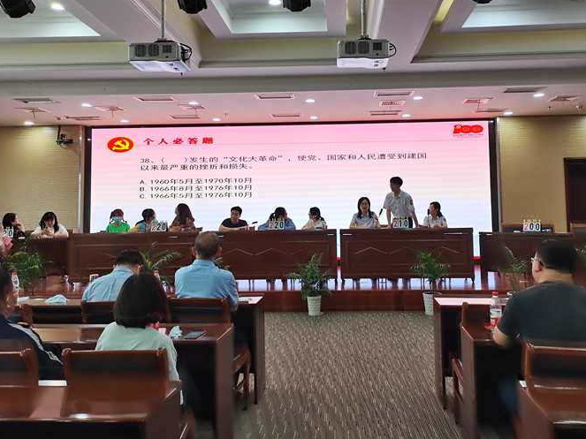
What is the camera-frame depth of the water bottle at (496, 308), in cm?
306.3
